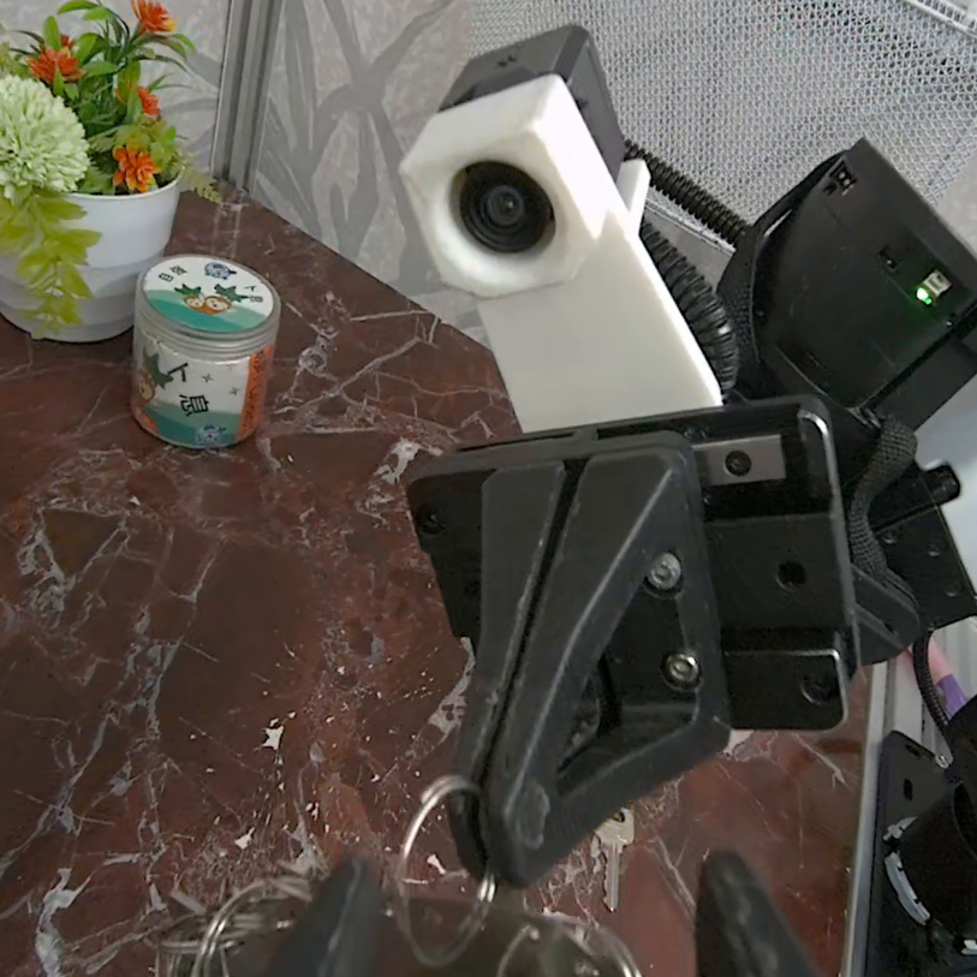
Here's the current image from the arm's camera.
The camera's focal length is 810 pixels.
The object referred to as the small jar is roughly 11.4 cm long.
